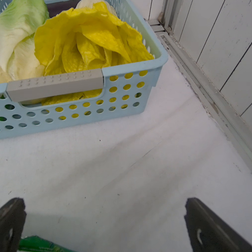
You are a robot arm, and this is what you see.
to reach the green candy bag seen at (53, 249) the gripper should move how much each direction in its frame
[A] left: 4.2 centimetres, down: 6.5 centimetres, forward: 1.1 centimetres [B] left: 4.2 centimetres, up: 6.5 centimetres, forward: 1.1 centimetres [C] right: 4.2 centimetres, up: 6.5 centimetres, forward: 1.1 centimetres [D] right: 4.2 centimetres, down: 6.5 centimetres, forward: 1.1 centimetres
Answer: [A] left: 4.2 centimetres, down: 6.5 centimetres, forward: 1.1 centimetres
